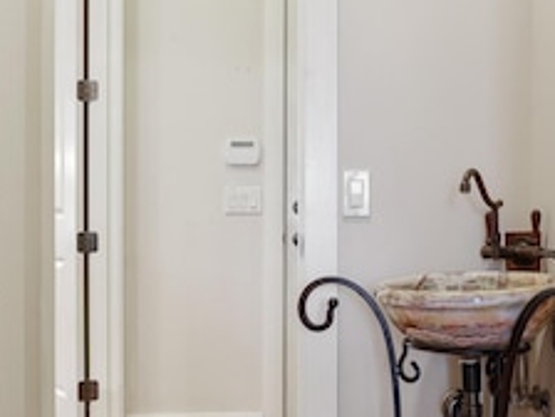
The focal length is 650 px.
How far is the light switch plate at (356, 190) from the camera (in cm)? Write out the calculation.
Edges: (356, 169), (356, 218)
Actual size ≈ 12.0 cm
Size in pixels = 218 - 169 = 49 px
Depth = focal length * actual size / size in pixels = 650 * 12.0 / 49 = 159.2 cm
